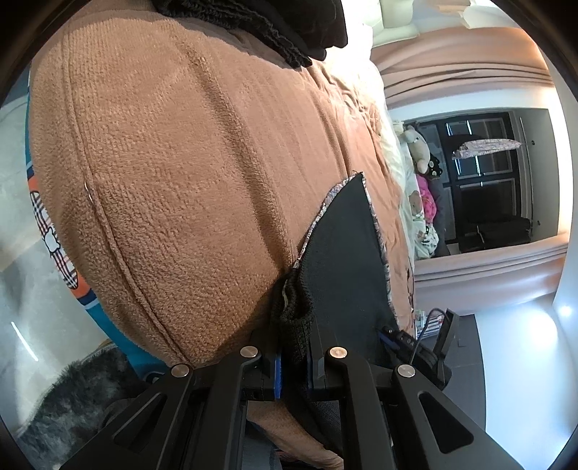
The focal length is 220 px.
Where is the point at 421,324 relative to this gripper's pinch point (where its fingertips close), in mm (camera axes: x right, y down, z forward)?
(1110, 584, 1444)

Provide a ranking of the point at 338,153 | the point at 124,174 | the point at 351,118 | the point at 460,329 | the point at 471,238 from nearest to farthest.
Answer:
the point at 124,174 < the point at 338,153 < the point at 351,118 < the point at 460,329 < the point at 471,238

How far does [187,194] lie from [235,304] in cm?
5.4

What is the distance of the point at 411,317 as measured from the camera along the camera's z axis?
2.884ft

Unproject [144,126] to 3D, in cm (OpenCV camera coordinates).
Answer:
(-5.9, -5.0, 6.5)

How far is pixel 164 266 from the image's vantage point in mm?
74

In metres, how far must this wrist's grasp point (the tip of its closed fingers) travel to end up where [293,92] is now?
0.228

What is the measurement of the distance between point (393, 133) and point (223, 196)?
1326 mm

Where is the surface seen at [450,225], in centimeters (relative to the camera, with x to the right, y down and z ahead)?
(194.2, -30.1, 217.5)

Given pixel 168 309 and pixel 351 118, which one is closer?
pixel 168 309

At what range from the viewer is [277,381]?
0.225 feet

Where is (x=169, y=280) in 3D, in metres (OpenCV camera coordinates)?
(-0.046, 0.011, 0.076)

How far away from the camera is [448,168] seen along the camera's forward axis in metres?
1.903

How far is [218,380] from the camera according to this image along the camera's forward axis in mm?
60

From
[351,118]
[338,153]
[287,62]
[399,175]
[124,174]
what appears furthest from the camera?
[399,175]

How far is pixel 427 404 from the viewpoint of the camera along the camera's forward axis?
4.8 centimetres

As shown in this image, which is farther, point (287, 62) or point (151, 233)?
point (287, 62)

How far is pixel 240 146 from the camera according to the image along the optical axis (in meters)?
0.113

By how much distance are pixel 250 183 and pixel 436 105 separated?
1.763 metres

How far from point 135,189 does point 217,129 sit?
0.056m

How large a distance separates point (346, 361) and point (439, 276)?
1987 mm

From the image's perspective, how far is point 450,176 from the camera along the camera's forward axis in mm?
1937

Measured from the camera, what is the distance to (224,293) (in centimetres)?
9.5

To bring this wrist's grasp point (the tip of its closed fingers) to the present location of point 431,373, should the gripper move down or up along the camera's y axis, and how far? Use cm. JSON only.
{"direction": "down", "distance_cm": 11.7}

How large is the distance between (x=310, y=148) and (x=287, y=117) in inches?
1.83

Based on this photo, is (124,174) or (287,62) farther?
(287,62)

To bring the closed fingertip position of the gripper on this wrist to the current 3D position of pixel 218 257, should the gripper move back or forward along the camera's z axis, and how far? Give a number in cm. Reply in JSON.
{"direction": "back", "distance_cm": 3.5}
